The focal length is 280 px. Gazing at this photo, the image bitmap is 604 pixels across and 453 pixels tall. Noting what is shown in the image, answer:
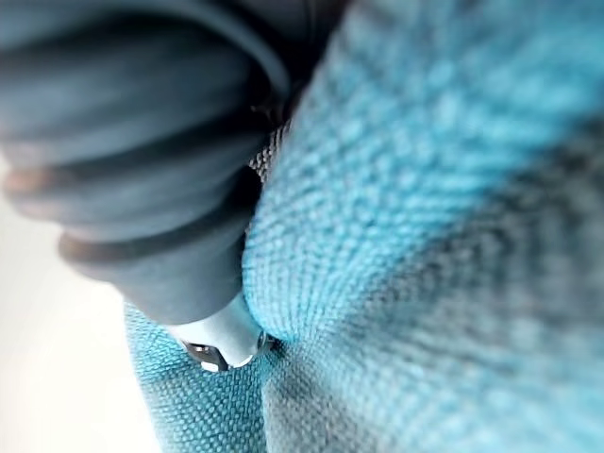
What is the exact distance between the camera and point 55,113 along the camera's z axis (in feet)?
0.147

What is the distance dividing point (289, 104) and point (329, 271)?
0.123 feet

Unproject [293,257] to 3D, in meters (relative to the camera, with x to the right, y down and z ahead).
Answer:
(0.000, 0.004, 0.066)

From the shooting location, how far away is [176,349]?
0.109 m

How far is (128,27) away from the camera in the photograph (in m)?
0.044

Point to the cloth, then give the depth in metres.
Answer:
(425, 236), 0.049 metres

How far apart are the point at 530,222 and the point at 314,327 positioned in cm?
5.2

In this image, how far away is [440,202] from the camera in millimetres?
45

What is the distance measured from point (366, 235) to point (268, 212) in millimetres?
24

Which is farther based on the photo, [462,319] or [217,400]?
[217,400]

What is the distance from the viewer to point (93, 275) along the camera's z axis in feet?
0.210

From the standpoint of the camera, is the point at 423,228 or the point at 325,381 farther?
the point at 325,381

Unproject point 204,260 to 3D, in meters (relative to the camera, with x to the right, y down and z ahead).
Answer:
(-0.022, 0.006, 0.070)

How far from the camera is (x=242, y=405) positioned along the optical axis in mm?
100

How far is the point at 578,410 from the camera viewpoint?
0.099ft

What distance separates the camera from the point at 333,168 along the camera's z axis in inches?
2.00

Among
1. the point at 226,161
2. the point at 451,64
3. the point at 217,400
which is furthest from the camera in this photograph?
the point at 217,400

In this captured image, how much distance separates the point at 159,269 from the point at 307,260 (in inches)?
1.34
